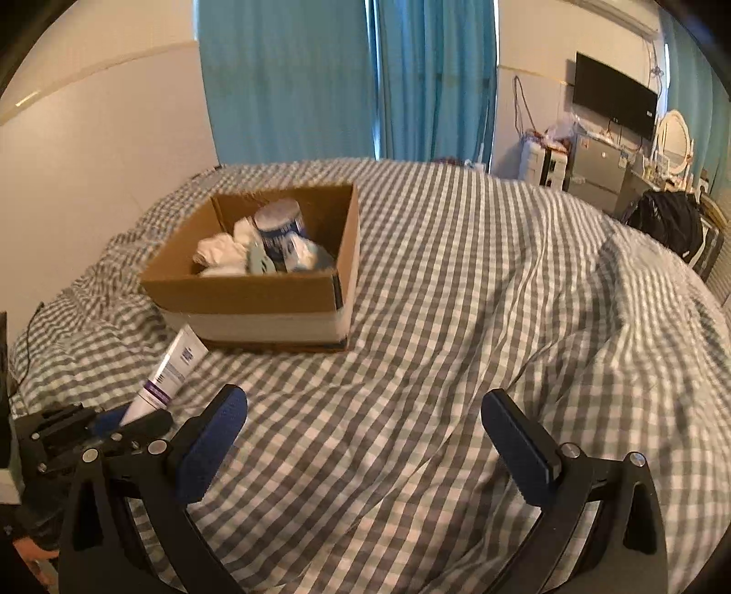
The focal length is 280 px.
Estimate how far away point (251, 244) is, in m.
0.313
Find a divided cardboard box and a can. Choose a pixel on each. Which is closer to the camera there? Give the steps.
Divided cardboard box: at (295, 310), depth: about 24.0 cm
Can: at (278, 219), depth: about 32.1 cm
Depths: 24.0 < 32.1
Closer: divided cardboard box
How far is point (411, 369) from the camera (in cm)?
27.1
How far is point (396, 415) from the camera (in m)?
0.231
